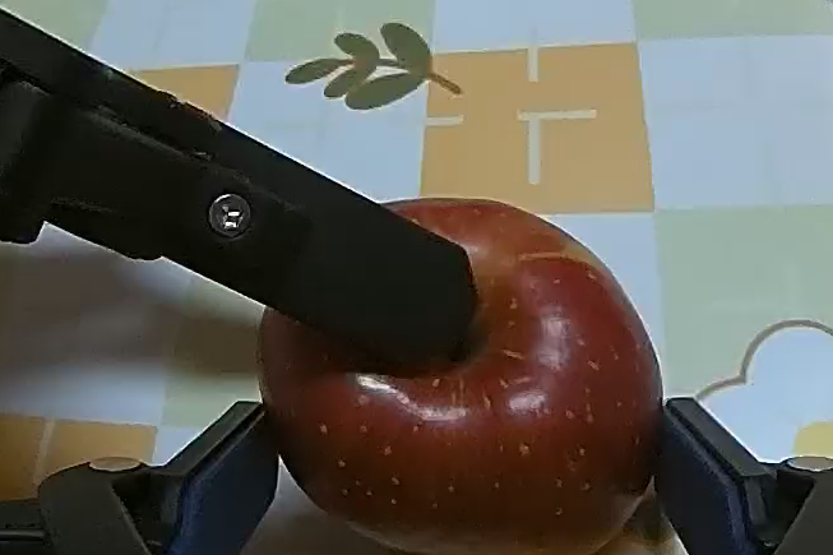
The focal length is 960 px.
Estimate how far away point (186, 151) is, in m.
0.10
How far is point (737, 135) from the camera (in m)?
0.22
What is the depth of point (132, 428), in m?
0.20
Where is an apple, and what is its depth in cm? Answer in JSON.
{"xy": [519, 452], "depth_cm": 12.0}
